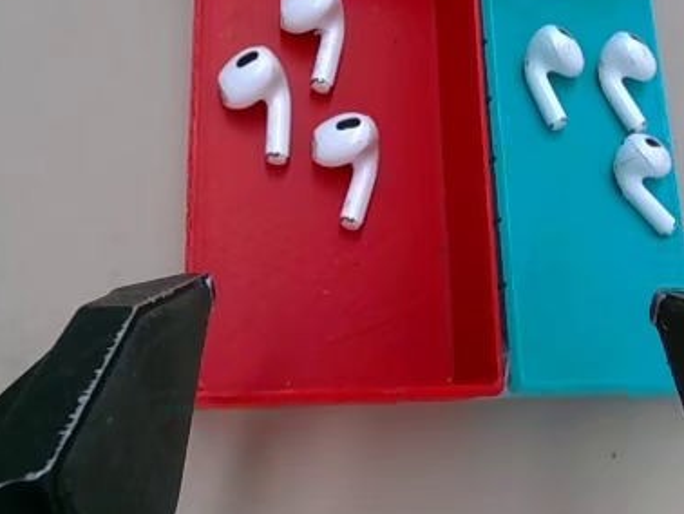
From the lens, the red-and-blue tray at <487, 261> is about 172 mm away.
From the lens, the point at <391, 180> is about 200 mm away.
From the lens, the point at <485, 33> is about 190 mm away.
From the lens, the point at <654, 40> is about 228 mm away.
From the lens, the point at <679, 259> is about 209 mm away.
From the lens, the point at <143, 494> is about 75 mm away.
